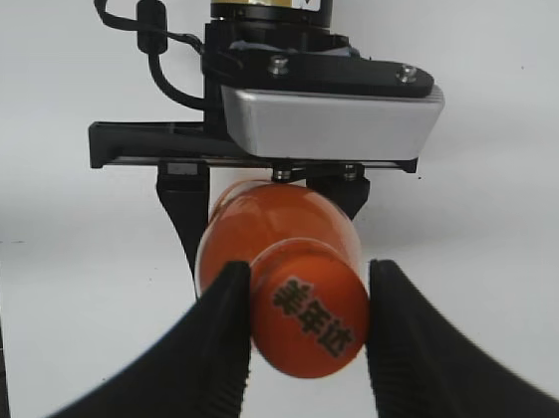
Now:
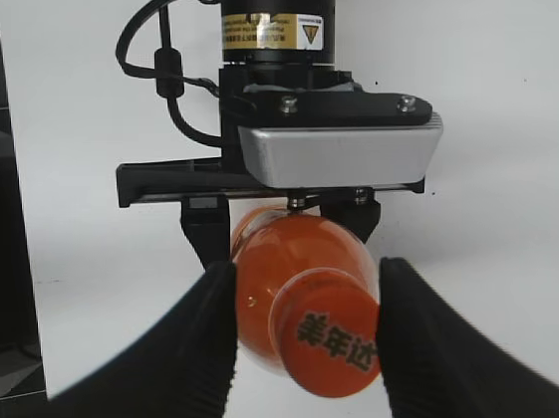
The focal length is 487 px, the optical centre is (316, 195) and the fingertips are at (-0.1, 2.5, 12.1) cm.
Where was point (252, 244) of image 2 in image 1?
[230, 212]
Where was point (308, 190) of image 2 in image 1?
[294, 162]
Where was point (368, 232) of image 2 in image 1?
[355, 209]
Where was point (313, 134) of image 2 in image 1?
[304, 100]
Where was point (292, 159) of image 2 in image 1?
[279, 126]
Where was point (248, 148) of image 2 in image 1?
[231, 111]
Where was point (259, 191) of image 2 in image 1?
[243, 160]
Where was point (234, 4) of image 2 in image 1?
out of view
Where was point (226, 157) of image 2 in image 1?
[208, 121]
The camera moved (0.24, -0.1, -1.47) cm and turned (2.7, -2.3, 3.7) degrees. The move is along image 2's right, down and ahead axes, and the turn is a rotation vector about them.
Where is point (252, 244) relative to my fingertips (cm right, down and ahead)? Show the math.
Same point in image 1: (230, 212)
Lens distortion: small
Without the rotation = (230, 212) rotated by (-2.7, 2.3, -3.7) degrees = (252, 240)
Disparity in y = 240 - 244 = -4 px, too small to triangulate
Estimated depth ≈ 18.2 cm
Right of the camera = (x - centre x) * depth / focal length = (252 - 316) * 18.2 / 487 = -2.4 cm
Down from the camera = (y - centre y) * depth / focal length = (244 - 195) * 18.2 / 487 = 1.8 cm
Offset = (right, down, depth) - fingertips = (-2.4, 1.8, 18.2) - (-0.1, 2.5, 12.1) = (-2.3, -0.7, 6.1) cm
Between the fingers? no
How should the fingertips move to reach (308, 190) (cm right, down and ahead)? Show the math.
Same point in image 1: (294, 162)
Lens distortion: small
Without the rotation = (294, 162) rotated by (-2.7, 2.3, -3.7) degrees = (312, 186)
Disparity in x = 312 - 308 = 4 px, too small to triangulate
Estimated depth ≈ 23.1 cm
Right of the camera = (x - centre x) * depth / focal length = (308 - 316) * 23.1 / 487 = -0.4 cm
Down from the camera = (y - centre y) * depth / focal length = (190 - 195) * 23.1 / 487 = -0.2 cm
Offset = (right, down, depth) - fingertips = (-0.4, -0.2, 23.1) - (-0.1, 2.5, 12.1) = (-0.3, -2.7, 11.0) cm
Between the fingers? no
